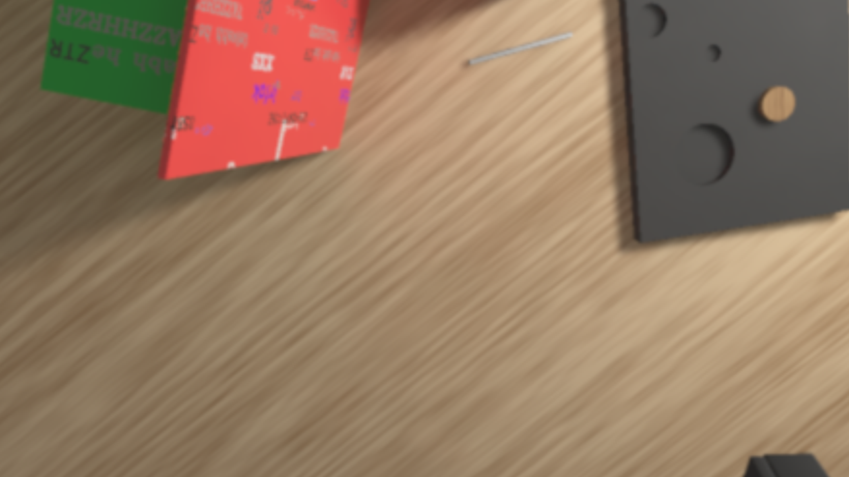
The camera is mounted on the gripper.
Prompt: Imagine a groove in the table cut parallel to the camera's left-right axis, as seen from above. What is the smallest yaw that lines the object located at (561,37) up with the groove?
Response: 14 deg

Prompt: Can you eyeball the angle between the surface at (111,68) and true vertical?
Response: 90 deg

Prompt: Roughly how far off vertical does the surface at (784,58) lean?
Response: 90 deg

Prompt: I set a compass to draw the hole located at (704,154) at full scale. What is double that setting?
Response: 0.05 meters

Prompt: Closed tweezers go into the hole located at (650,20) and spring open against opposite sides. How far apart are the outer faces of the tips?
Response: 0.02 meters

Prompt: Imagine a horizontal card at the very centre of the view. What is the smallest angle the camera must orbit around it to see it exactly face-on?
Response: 18 deg

